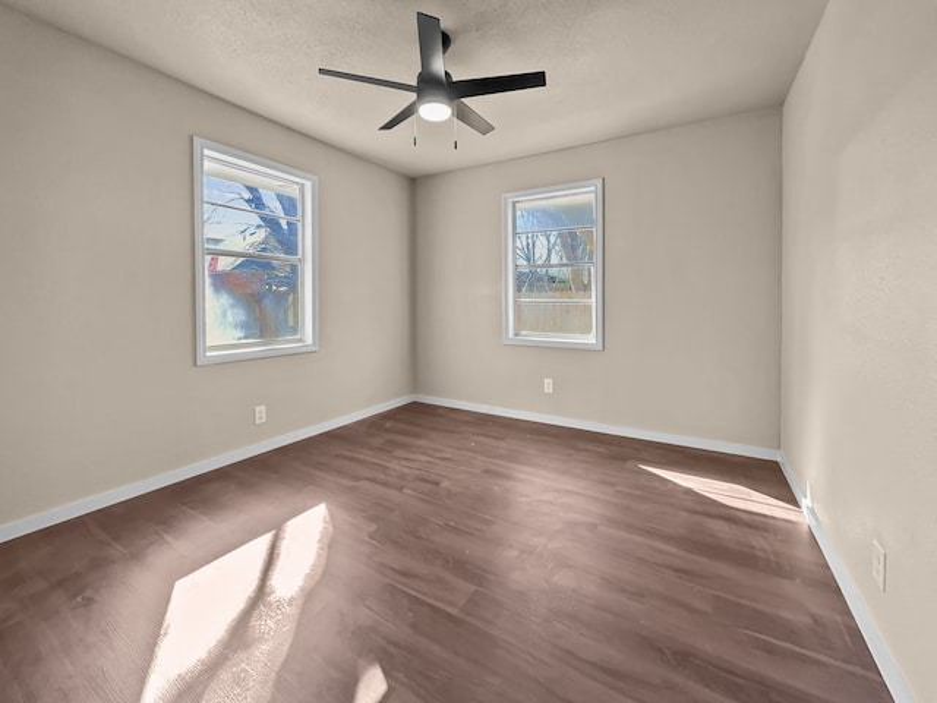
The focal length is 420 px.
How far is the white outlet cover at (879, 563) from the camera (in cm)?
137.8
